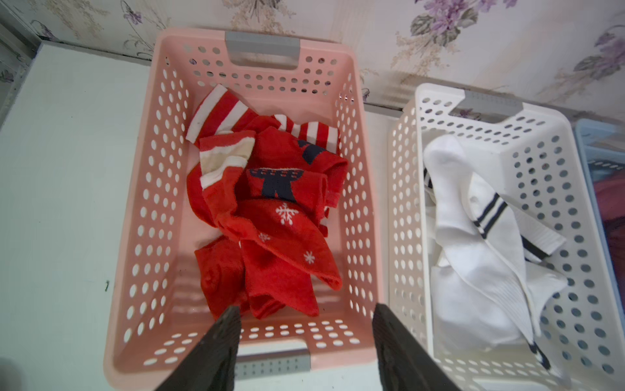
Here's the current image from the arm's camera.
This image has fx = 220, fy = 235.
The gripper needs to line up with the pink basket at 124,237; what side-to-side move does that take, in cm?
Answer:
14.4 centimeters to the left.
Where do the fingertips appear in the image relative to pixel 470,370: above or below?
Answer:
Above.
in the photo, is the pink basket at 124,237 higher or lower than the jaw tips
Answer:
Higher.
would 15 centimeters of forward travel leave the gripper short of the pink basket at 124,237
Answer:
No.
